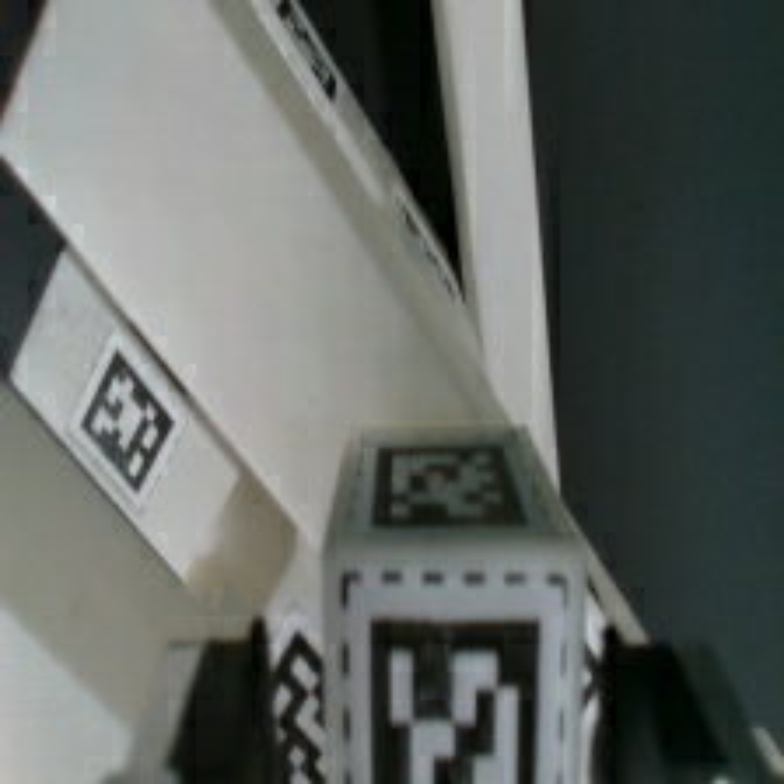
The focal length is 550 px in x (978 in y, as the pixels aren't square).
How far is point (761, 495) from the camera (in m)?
0.226
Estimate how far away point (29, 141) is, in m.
0.082
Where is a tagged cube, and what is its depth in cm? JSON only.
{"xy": [456, 586], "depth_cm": 6.3}
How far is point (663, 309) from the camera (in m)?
0.204
